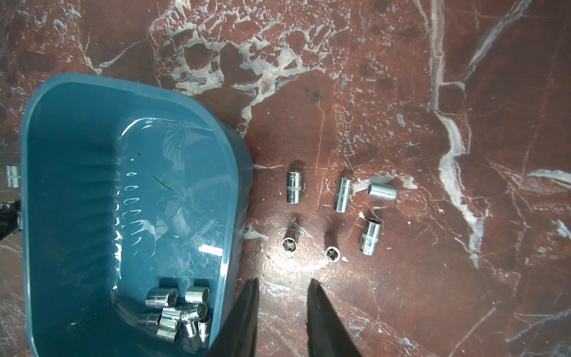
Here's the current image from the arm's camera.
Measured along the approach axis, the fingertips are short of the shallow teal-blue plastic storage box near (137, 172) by 4.7 inches.
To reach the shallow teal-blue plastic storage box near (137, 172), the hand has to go left.
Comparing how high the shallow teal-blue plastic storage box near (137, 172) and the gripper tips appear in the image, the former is higher.
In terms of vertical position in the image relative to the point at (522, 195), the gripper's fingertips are further down.
